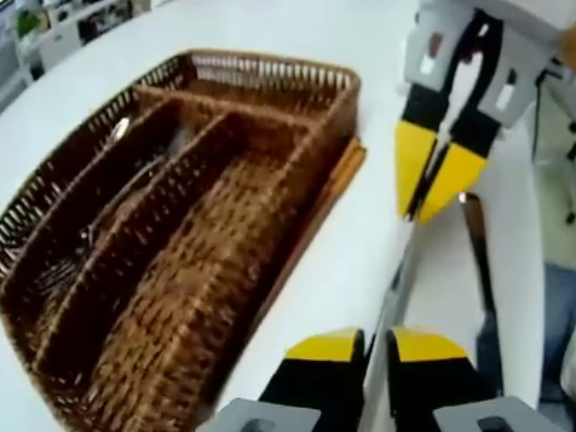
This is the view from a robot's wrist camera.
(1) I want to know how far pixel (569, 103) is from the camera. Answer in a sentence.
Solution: From the lens, pixel (569, 103) is about 80.4 cm away.
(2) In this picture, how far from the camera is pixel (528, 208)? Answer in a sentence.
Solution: Pixel (528, 208) is at a depth of 20.6 cm.
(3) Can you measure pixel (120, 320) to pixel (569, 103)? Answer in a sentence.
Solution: The 3D distance between pixel (120, 320) and pixel (569, 103) comes to 154.7 cm.
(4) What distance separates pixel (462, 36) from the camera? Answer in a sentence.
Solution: Pixel (462, 36) has a depth from the camera of 12.0 cm.
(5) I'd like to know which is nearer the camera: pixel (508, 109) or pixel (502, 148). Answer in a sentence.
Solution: The nearer to the camera, of pixel (508, 109) and pixel (502, 148), is pixel (508, 109).
